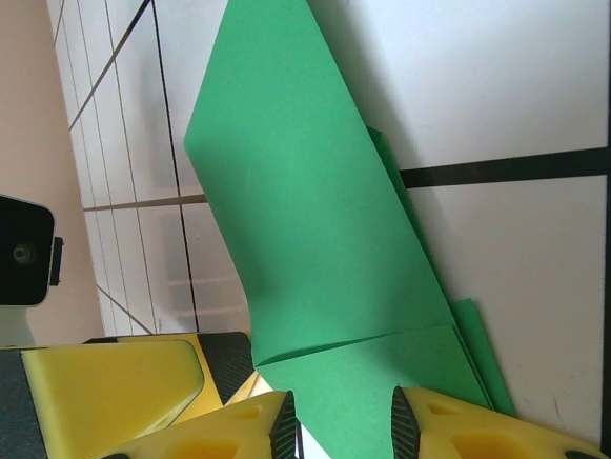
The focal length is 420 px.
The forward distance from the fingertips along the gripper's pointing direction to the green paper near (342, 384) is 0.019m.
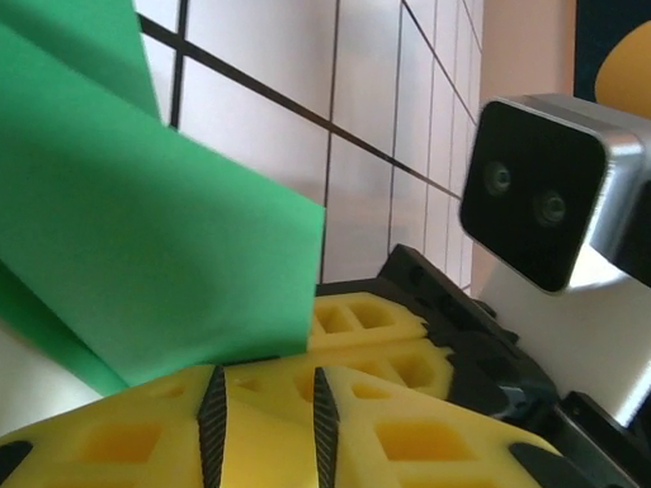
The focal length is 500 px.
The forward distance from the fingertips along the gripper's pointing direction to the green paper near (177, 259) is 0.013m.
